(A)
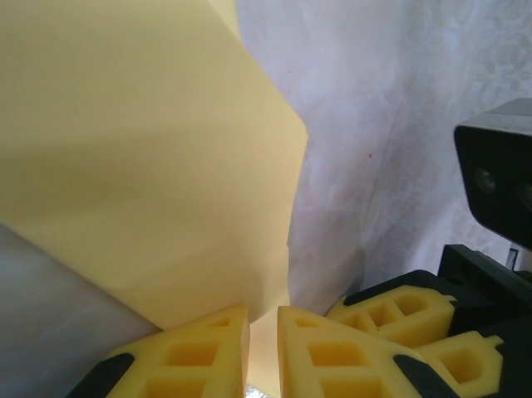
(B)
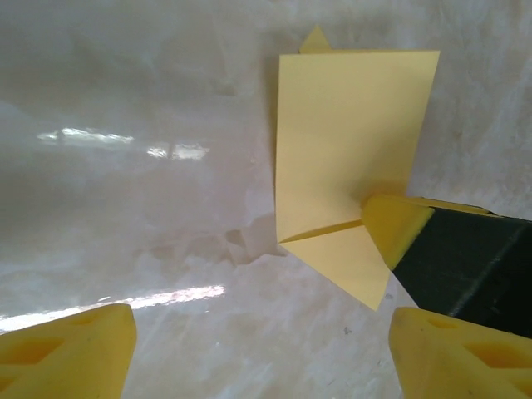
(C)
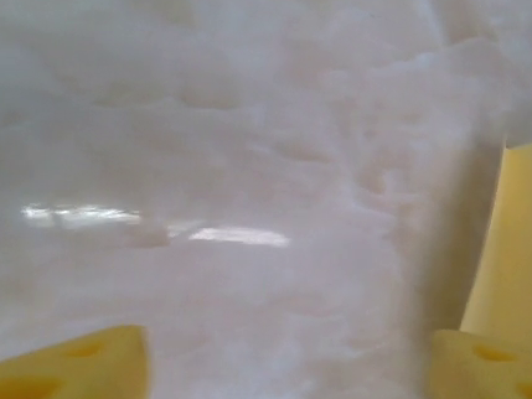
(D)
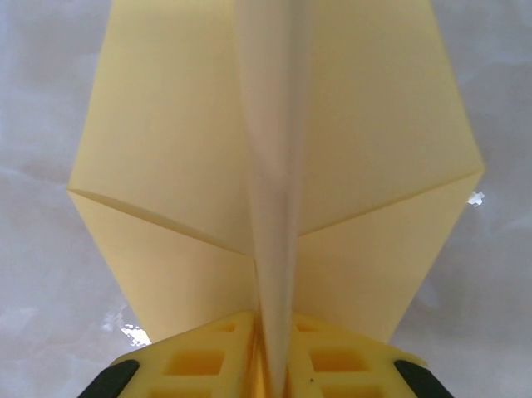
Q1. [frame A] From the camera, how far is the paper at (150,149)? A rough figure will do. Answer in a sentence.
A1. Measured from the camera, the paper at (150,149) is 65 mm away.

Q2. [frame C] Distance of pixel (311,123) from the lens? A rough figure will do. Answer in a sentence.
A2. The distance between the lens and pixel (311,123) is 172 mm.

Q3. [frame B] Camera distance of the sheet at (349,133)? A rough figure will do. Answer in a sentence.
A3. The sheet at (349,133) has a depth from the camera of 170 mm.

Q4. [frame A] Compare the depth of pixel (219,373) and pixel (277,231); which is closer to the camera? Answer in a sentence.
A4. Between pixel (219,373) and pixel (277,231), the lens is nearest to pixel (219,373).

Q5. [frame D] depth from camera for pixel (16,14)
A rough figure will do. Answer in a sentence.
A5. The depth of pixel (16,14) is 83 mm.

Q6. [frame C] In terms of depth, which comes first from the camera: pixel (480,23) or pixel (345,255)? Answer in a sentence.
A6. Between pixel (480,23) and pixel (345,255), the lens is nearest to pixel (345,255).

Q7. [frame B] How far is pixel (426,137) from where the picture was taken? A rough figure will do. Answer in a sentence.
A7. By my estimate, pixel (426,137) is 253 mm from the camera.

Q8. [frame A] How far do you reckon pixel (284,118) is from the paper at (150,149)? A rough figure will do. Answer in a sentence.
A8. The real-world distance between pixel (284,118) and the paper at (150,149) is approximately 39 mm.

